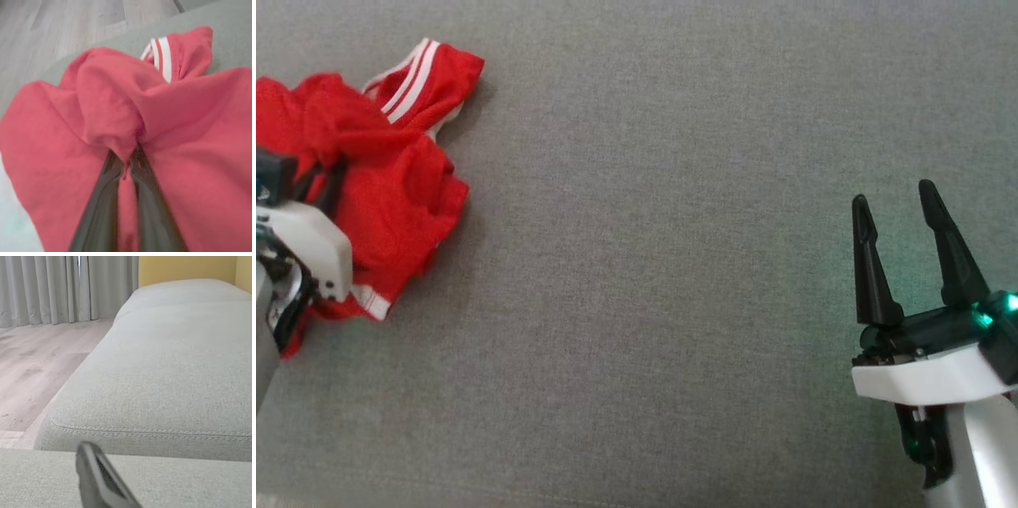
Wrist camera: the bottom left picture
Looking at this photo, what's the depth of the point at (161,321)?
The depth is 44.5 inches.
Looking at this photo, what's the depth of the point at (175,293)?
The depth is 72.9 inches.
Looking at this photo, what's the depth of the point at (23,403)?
The depth is 60.4 inches.
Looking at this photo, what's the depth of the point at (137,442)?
The depth is 21.4 inches.
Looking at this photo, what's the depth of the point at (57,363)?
The depth is 84.8 inches.
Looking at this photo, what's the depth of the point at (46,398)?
The depth is 61.5 inches.
